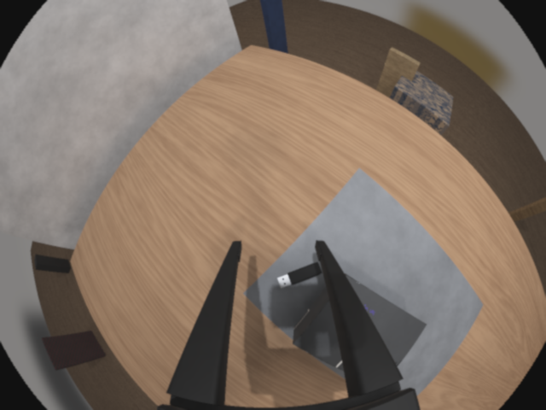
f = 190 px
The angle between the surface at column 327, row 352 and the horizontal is 0 degrees.
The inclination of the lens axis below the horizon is 73 degrees.
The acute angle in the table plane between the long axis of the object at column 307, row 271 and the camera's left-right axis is 20 degrees.
